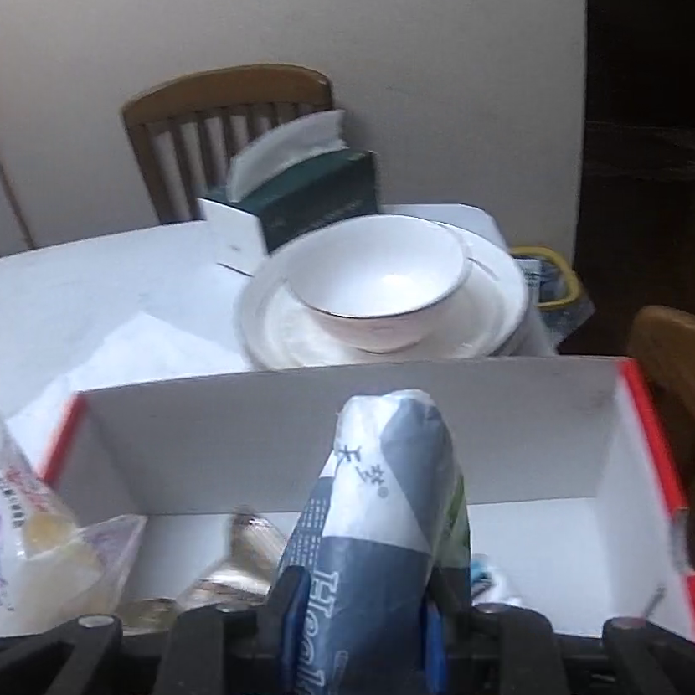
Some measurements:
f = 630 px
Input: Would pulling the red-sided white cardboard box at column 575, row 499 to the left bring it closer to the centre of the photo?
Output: Yes
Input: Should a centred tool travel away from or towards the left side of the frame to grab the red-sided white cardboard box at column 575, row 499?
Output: Away from
